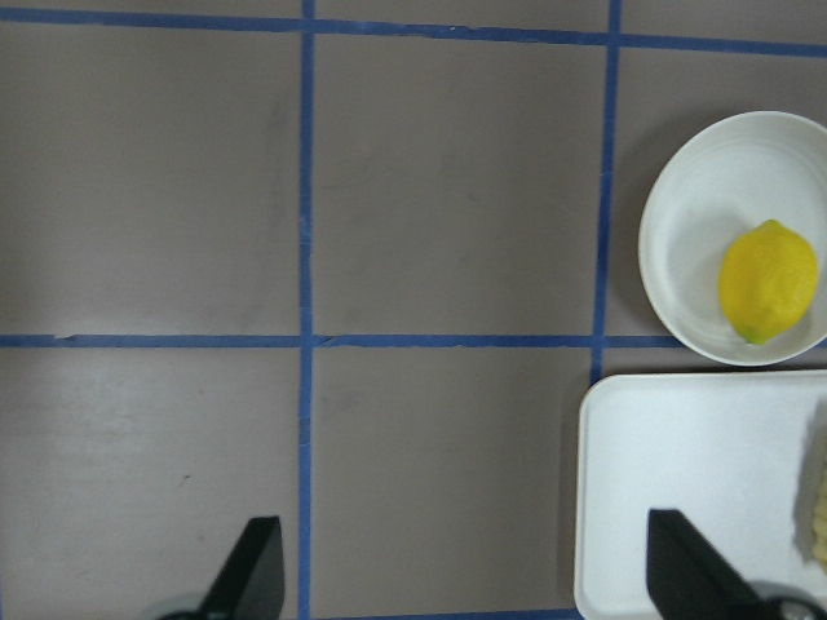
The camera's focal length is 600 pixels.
The lemon: still ahead of the fingertips after they advance 60 centimeters in the direction they face? Write 1 for yes and 0 for no.
0
Compared with the jaws, is the lemon on the left or the right?
Right.
